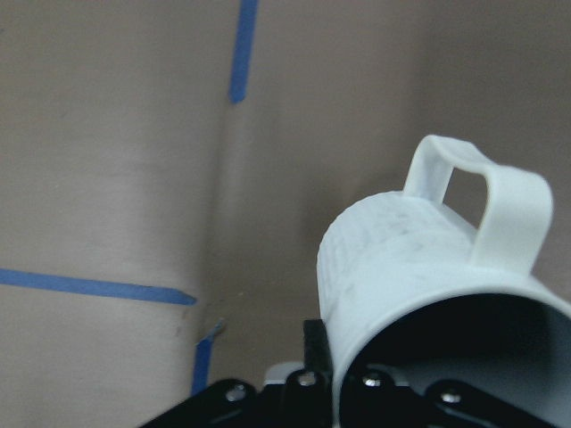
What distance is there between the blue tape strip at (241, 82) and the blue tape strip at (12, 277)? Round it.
19 centimeters
